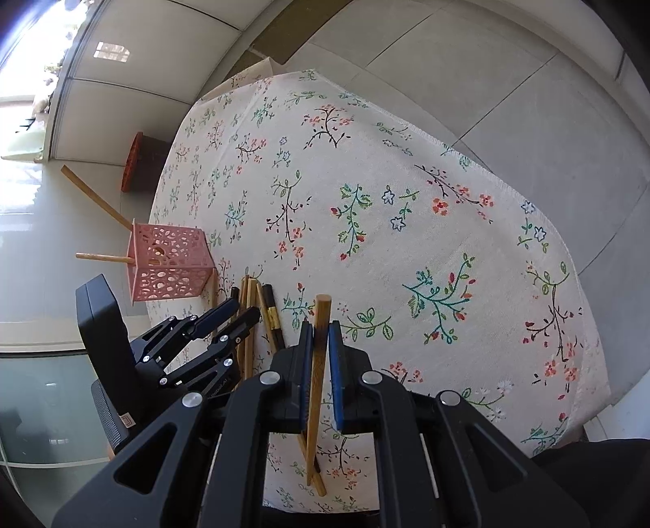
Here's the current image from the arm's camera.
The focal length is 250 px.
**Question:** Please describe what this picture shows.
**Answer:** Black robotic arms are working over a table covered with a floral cloth, on which there are several wooden sticks and a pink perforated basket.

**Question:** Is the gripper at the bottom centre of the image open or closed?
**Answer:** The gripper is nearly closed, with its jaws around a wooden stick.

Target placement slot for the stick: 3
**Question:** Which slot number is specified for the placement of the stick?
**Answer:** Slot 3

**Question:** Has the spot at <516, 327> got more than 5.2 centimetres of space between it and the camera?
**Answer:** Yes

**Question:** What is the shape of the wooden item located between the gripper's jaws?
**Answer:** It is long, straight and thin, like a stick.

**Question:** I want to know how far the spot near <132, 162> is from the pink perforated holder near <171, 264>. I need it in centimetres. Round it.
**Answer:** Roughly 77 centimetres

